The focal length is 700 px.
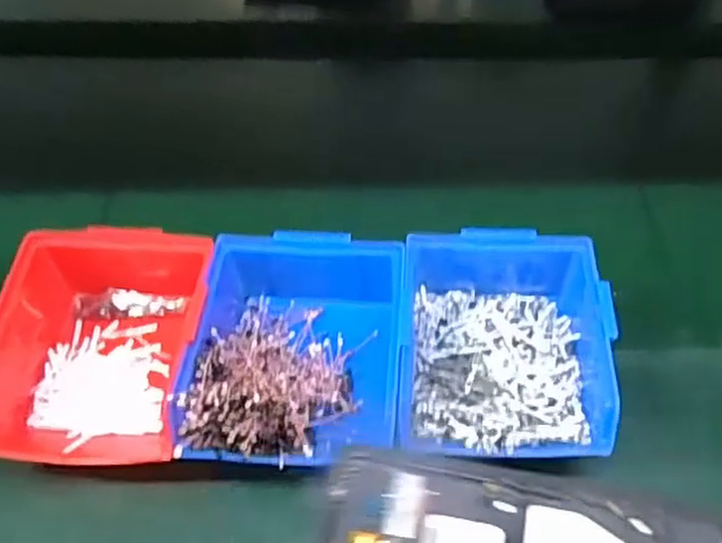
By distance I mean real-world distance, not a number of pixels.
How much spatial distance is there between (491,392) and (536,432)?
3.6cm

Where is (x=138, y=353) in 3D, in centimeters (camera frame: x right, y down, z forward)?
(-14.3, 5.3, 47.4)

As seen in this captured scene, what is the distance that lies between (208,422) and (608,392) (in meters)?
0.22

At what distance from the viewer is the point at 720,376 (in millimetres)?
448

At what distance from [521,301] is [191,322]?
219 mm

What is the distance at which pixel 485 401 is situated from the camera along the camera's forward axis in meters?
0.42

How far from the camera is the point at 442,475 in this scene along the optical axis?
26.9cm

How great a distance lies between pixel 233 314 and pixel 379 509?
0.25m

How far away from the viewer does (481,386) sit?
424 millimetres

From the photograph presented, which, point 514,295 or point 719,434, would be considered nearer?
point 719,434

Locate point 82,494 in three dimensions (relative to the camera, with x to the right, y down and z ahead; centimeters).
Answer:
(-16.1, 13.1, 43.3)

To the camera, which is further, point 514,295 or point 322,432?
point 514,295

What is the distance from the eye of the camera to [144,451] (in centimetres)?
43.9

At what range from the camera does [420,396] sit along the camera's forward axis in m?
0.42

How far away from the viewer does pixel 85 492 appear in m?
0.43

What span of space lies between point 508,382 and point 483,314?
0.197 feet

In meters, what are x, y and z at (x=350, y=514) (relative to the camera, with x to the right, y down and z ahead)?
(-0.003, 0.090, 0.264)

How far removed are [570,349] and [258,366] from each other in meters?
0.20

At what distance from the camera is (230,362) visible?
1.373 ft

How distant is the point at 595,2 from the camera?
698 millimetres
